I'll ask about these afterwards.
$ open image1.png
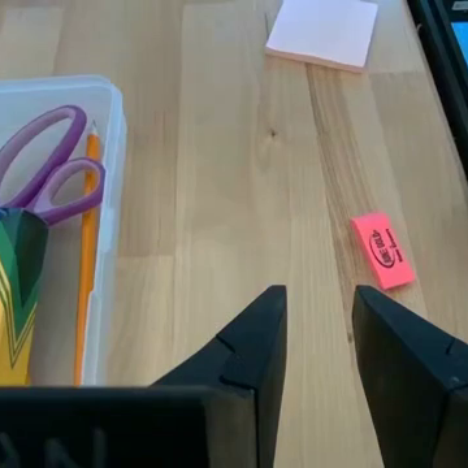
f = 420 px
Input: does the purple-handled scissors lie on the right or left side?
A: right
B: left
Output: B
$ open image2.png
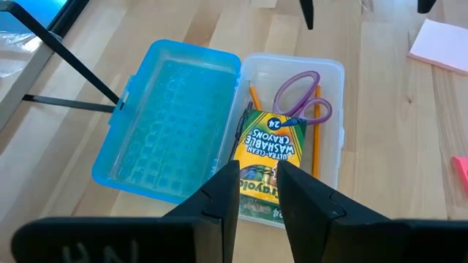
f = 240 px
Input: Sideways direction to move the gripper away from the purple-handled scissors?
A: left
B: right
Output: A
